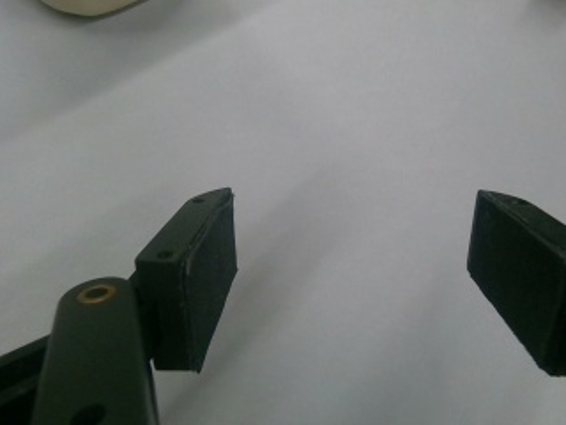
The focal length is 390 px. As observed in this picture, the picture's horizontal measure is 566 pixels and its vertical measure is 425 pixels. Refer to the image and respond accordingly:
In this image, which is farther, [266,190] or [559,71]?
[559,71]

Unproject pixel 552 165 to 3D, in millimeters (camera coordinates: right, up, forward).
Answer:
(154, 27, 206)

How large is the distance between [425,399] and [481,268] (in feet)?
0.226

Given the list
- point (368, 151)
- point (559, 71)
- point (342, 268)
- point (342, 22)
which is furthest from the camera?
point (559, 71)

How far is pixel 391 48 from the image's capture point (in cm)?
21.4

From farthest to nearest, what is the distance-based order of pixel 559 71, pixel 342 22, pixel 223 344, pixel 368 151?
pixel 559 71, pixel 342 22, pixel 368 151, pixel 223 344

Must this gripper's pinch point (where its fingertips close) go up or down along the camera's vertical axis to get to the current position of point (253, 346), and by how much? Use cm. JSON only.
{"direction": "down", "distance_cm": 4.5}

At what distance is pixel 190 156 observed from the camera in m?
0.160

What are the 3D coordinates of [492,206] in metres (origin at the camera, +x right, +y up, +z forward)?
(0.053, 0.002, 0.092)

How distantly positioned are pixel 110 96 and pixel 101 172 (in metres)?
0.035

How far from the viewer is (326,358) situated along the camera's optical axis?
0.454 feet

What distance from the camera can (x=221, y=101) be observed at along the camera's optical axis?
0.174 m

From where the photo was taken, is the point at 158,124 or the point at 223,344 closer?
the point at 223,344

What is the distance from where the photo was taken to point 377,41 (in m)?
0.213

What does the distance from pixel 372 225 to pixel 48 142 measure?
131 millimetres

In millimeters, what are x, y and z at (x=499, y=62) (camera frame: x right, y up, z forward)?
(138, 95, 232)

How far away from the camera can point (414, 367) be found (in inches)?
5.65

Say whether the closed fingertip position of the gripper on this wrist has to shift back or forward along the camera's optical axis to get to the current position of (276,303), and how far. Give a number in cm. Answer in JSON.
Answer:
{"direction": "forward", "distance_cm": 3.2}

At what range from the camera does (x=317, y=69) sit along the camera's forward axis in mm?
194

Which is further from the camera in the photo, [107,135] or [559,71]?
[559,71]

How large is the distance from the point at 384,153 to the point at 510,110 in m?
0.097

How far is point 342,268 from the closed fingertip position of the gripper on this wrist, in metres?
0.048

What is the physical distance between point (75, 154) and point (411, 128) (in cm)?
15.1

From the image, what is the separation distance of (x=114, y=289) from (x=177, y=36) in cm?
14.7

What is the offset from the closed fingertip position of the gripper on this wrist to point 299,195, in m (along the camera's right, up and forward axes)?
(-0.012, 0.009, 0.053)

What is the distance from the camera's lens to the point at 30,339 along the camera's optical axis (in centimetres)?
12.3

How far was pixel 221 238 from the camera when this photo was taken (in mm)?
94
